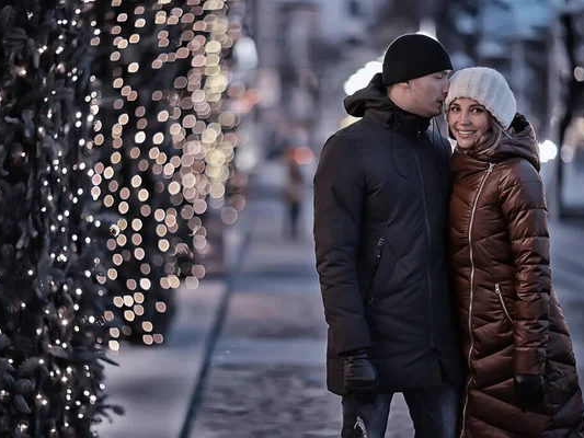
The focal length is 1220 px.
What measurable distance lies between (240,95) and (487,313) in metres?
28.3

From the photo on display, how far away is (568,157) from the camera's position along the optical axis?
5077 cm

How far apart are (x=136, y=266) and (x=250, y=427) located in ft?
11.2

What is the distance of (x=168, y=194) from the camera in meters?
11.9

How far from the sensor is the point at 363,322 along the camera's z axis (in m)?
4.54

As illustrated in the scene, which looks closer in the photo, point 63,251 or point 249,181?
point 63,251

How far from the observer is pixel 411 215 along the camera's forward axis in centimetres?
468

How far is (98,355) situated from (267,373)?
14.0ft

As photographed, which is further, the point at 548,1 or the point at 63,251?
the point at 548,1

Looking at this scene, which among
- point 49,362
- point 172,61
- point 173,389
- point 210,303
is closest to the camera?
point 49,362

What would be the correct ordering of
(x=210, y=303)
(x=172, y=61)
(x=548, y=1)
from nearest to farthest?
(x=172, y=61) < (x=210, y=303) < (x=548, y=1)

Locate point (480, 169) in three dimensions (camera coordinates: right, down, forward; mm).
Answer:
(722, -191, 4681)

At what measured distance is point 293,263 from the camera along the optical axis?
20453 mm

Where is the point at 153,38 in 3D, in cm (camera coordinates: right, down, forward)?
(-119, -156, 1058)

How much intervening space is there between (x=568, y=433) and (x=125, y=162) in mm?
6740

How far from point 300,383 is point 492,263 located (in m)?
5.16

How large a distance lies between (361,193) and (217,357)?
6.52 meters

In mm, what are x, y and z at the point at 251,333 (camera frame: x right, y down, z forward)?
(-413, 1166, 12447)

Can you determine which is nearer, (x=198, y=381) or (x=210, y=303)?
(x=198, y=381)

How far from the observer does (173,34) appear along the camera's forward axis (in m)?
11.0

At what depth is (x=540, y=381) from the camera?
4.55 metres

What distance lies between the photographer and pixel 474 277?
4661 mm

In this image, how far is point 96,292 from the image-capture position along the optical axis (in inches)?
241
